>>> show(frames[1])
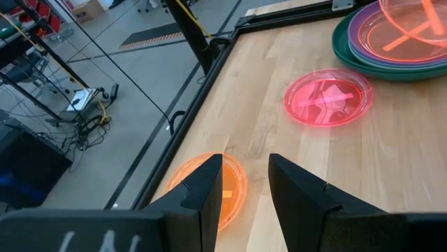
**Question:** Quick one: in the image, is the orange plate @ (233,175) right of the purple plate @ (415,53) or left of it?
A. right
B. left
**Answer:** B.

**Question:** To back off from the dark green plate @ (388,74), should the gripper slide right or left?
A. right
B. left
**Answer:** B.

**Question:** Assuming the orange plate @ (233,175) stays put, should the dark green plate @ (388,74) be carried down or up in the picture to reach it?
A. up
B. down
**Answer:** B.

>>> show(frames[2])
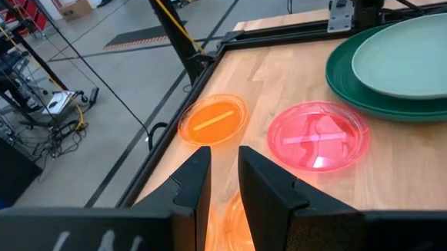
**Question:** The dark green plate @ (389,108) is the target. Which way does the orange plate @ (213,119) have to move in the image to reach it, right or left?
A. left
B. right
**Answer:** B.

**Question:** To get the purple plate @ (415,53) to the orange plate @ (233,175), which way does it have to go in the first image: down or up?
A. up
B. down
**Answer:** B.

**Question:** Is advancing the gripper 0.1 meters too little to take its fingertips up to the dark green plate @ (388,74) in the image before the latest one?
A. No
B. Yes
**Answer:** B.

